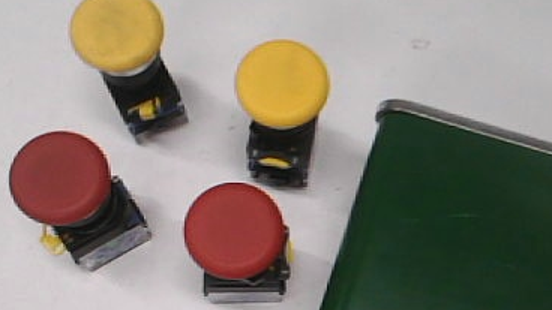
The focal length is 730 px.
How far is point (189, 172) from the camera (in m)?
0.367
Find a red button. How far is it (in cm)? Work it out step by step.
Location: (60, 169)
Endpoints: (11, 178), (110, 178)
Apparent size = 110 - 11 = 99 px
Real size: about 3.7 cm
Depth = focal length * real size / apparent size = 730 * 3.7 / 99 = 27.3 cm
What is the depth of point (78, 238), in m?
0.319
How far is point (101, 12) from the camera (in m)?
0.305
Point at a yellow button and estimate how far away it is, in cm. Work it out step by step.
Location: (281, 77)
Endpoints: (236, 84), (329, 84)
Apparent size = 329 - 236 = 93 px
Real size: about 3.8 cm
Depth = focal length * real size / apparent size = 730 * 3.8 / 93 = 29.8 cm
